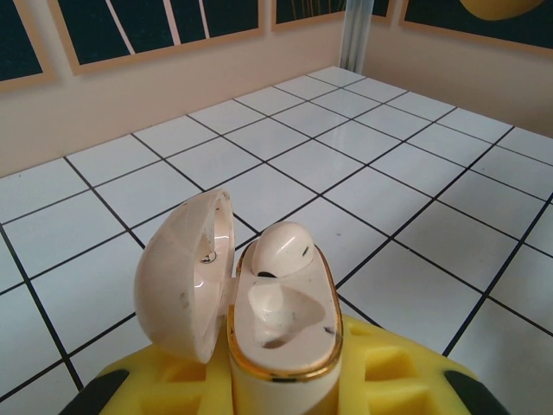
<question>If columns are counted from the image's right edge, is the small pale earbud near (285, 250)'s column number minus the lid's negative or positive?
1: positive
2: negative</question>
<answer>2</answer>
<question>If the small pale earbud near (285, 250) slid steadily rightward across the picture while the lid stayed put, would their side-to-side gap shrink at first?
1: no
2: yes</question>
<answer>1</answer>
